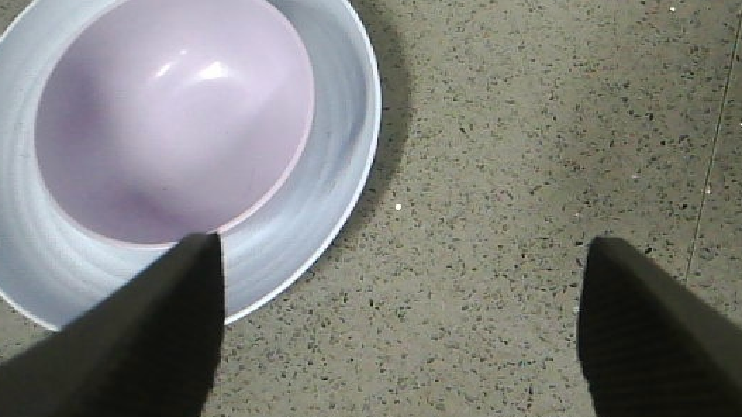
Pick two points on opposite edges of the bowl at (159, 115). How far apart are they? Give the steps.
Physical size ≈ 13.0 cm
Edges: (36, 138), (313, 87)
Size in the image = √((313 − 36)² + (138 − 87)²) = 282 px
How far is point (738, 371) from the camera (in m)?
0.078
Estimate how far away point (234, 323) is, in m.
0.345
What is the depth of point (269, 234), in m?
0.349
